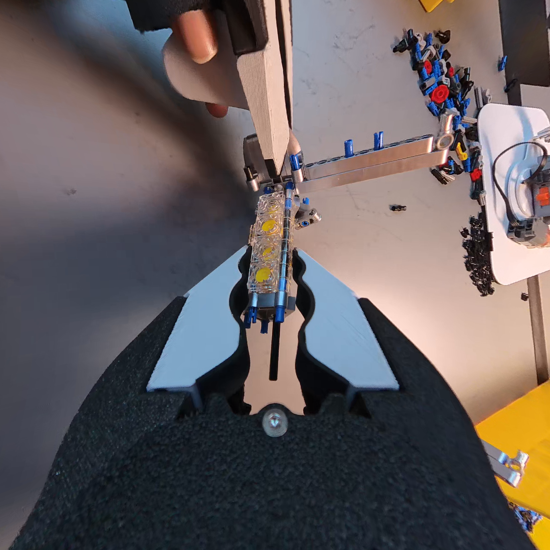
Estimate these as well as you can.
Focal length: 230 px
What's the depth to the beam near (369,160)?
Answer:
13.4 cm.
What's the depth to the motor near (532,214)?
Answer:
30.6 cm.
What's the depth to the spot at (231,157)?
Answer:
17.9 cm.
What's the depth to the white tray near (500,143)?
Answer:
29.1 cm.
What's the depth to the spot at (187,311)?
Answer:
8.8 cm.
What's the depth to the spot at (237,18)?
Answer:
8.9 cm.
